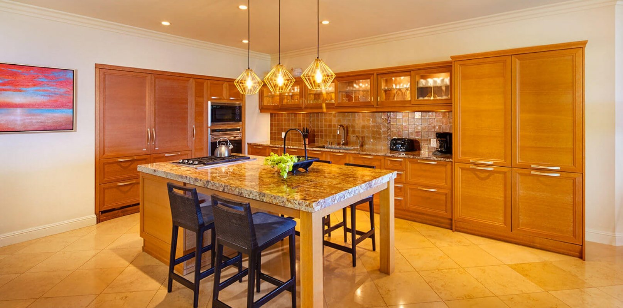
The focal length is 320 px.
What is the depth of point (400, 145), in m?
4.625
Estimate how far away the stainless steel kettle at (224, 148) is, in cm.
354.7
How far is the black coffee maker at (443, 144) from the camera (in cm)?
419.9
